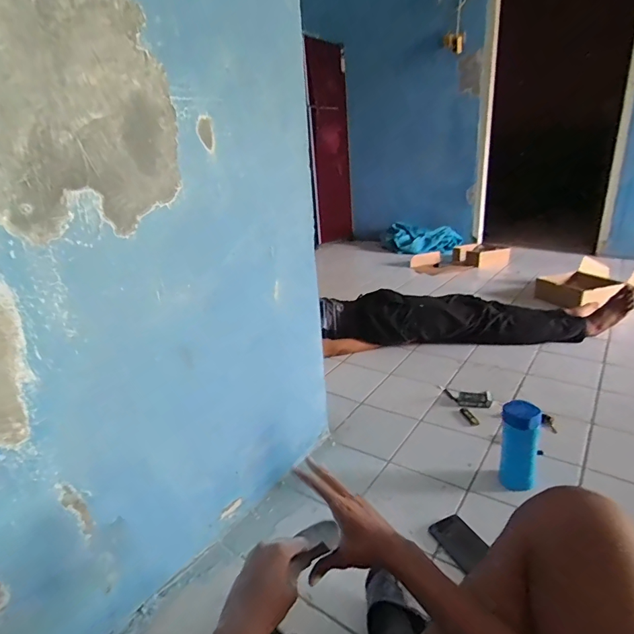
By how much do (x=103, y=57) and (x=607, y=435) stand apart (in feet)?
4.30

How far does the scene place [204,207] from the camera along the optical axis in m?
0.73

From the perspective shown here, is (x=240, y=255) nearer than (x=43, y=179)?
No

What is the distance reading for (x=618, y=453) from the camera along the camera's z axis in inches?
39.67

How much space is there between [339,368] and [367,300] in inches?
12.26

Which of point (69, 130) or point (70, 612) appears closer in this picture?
point (69, 130)

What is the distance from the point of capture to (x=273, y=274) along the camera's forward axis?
2.994 ft

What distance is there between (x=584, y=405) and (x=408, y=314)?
0.68 m

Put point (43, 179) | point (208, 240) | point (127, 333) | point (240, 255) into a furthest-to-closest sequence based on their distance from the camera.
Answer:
point (240, 255) → point (208, 240) → point (127, 333) → point (43, 179)

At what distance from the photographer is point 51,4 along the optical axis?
0.49 metres

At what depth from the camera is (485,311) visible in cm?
161.4

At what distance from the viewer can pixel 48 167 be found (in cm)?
52.4

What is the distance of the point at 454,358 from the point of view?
160.0 centimetres

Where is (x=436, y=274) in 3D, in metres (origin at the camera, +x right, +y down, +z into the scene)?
(0.819, -0.291, 2.803)

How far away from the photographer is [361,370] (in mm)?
1611

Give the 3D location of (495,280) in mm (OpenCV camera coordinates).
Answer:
(1137, -236, 2605)

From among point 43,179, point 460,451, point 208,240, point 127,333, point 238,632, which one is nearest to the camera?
point 238,632

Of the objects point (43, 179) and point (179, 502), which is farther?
point (179, 502)

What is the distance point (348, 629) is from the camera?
679 mm

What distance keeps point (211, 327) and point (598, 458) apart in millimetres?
978

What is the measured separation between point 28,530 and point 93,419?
0.553 feet

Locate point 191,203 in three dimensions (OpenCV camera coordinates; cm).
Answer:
(-21.7, -19.6, 70.7)

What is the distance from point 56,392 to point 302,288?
559 millimetres
